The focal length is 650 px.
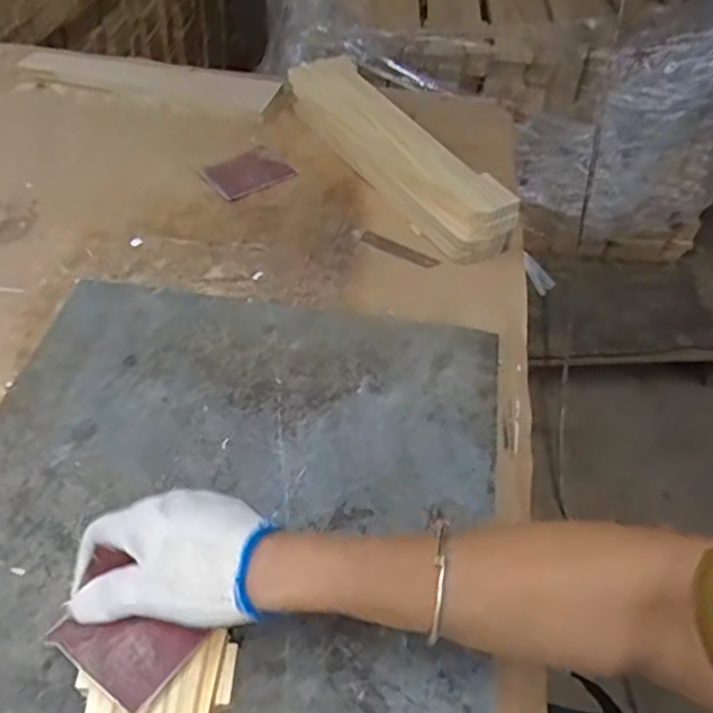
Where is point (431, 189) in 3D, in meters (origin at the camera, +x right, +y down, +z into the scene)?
(0.075, -0.167, 0.651)

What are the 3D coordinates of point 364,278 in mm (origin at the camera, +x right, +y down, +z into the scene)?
(8, -77, 640)

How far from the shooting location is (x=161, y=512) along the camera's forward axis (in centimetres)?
37.5

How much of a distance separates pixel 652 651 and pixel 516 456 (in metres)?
0.216

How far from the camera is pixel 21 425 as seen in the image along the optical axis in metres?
0.503

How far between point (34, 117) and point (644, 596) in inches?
32.17

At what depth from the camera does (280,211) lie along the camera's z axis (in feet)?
2.286

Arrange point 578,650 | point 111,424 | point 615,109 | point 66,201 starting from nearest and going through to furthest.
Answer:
point 578,650 → point 111,424 → point 66,201 → point 615,109

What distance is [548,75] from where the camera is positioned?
4.259 ft

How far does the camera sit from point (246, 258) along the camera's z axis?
0.650m

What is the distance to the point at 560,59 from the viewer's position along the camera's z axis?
1.237 m

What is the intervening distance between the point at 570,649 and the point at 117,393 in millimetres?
381

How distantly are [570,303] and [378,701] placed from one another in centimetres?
116.8

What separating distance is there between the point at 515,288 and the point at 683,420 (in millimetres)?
856

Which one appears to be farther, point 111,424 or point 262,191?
point 262,191

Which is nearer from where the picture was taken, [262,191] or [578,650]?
[578,650]

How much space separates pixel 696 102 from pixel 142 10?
1179mm

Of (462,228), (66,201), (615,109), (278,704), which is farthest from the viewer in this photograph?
(615,109)

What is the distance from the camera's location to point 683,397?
1321mm

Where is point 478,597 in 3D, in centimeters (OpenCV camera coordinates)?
(6.3, 12.5, 33.7)

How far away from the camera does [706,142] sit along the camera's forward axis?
4.135ft

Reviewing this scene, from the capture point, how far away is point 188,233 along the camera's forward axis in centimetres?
68.5
